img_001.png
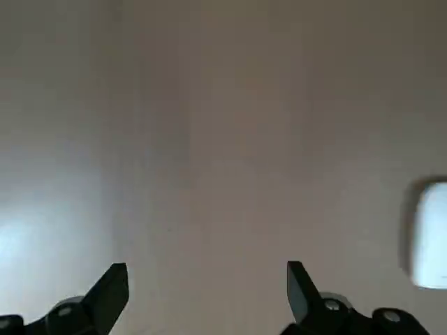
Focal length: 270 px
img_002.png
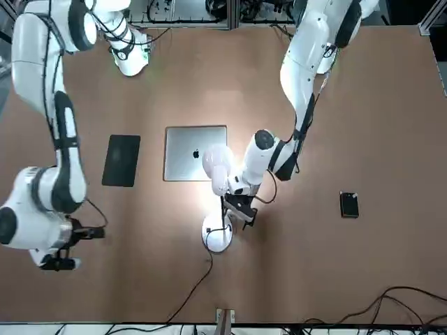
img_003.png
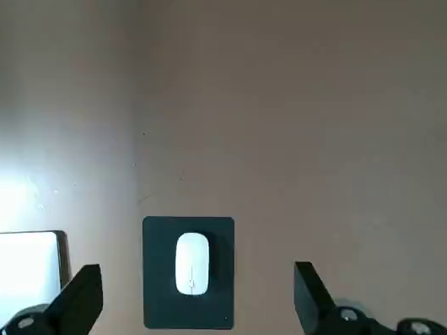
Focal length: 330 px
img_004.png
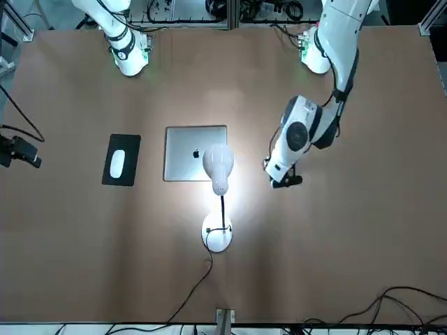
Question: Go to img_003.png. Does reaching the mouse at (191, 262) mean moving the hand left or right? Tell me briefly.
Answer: The mouse at (191, 262)? left.

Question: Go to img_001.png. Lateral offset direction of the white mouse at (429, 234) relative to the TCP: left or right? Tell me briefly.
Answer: It's right for the white mouse at (429, 234).

